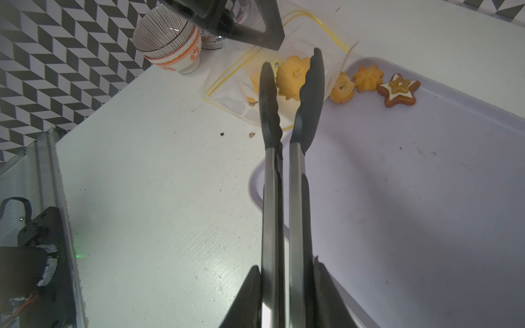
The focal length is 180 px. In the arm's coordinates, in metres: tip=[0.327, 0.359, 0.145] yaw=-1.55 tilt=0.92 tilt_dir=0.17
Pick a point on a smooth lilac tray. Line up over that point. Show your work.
Smooth lilac tray: pixel (416, 173)
Where the gripper would land: (271, 273)
Error right in the picture ≈ 0.152 m
Error up in the picture ≈ 0.095 m
Picture right, in the arm's axes = (cos(yaw), sin(yaw)) = (cos(-1.55), sin(-1.55)) = (0.021, -1.000)
Picture up, in the arm's axes = (-sin(yaw), cos(yaw)) = (1.000, 0.021)
Move = error right × picture right + error up × picture up = 0.152 × (0.021, -1.000) + 0.095 × (1.000, 0.021) = (0.098, -0.150) m
Goal = tip + move = (0.327, 0.359) + (0.098, -0.150) = (0.425, 0.209) m
Length of the move = √(0.098² + (-0.150)²) = 0.179 m
Lined up before the move (within 0.02 m)? 0.179 ≥ 0.02, so no
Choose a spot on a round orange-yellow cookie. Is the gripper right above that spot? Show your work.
Round orange-yellow cookie: pixel (367, 79)
Where the gripper would land: (271, 273)
Error right in the picture ≈ 0.123 m
Error up in the picture ≈ 0.233 m
Picture right, in the arm's axes = (cos(yaw), sin(yaw)) = (cos(-1.55), sin(-1.55)) = (0.021, -1.000)
Picture up, in the arm's axes = (-sin(yaw), cos(yaw)) = (1.000, 0.021)
Move = error right × picture right + error up × picture up = 0.123 × (0.021, -1.000) + 0.233 × (1.000, 0.021) = (0.236, -0.118) m
Goal = tip + move = (0.327, 0.359) + (0.236, -0.118) = (0.563, 0.241) m
Length of the move = √(0.236² + (-0.118)²) = 0.264 m
Lined up (within 0.02 m)? 0.264 ≥ 0.02, so no
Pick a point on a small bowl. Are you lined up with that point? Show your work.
Small bowl: pixel (183, 62)
Where the gripper would land: (271, 273)
Error right in the picture ≈ -0.189 m
Error up in the picture ≈ 0.325 m
Picture right, in the arm's axes = (cos(yaw), sin(yaw)) = (cos(-1.55), sin(-1.55)) = (0.021, -1.000)
Picture up, in the arm's axes = (-sin(yaw), cos(yaw)) = (1.000, 0.021)
Move = error right × picture right + error up × picture up = -0.189 × (0.021, -1.000) + 0.325 × (1.000, 0.021) = (0.321, 0.196) m
Goal = tip + move = (0.327, 0.359) + (0.321, 0.196) = (0.648, 0.555) m
Length of the move = √(0.321² + 0.196²) = 0.376 m
Lined up (within 0.02 m)? 0.376 ≥ 0.02, so no
